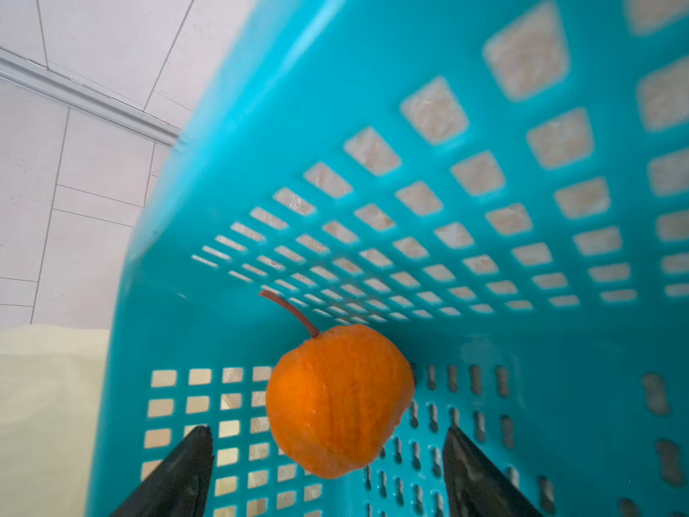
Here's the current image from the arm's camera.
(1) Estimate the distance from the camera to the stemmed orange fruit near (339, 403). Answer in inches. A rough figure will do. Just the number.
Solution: 4
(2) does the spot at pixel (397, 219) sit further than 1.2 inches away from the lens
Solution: yes
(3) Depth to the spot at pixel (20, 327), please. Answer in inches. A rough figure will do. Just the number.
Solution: 17
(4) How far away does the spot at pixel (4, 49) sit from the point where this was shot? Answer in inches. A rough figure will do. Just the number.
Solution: 15
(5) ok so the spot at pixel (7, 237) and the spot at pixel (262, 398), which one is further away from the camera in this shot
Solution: spot at pixel (7, 237)
